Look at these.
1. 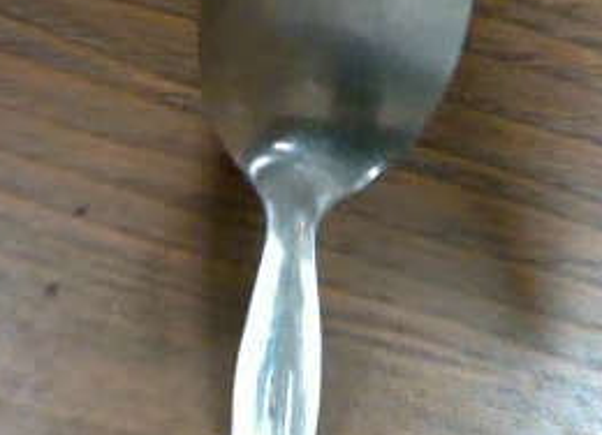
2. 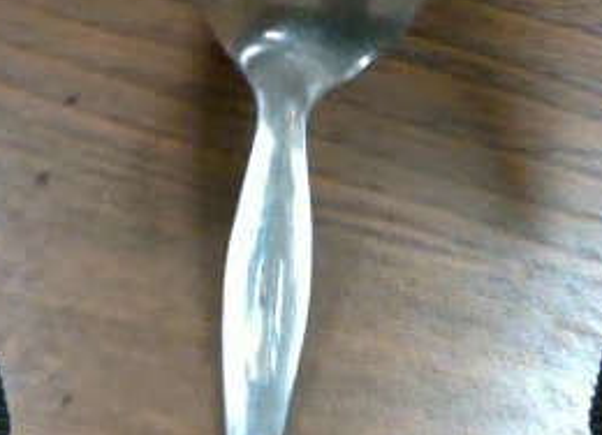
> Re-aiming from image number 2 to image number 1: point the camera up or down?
up
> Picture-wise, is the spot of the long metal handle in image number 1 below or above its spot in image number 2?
below
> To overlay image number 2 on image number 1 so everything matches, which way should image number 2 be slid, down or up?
down
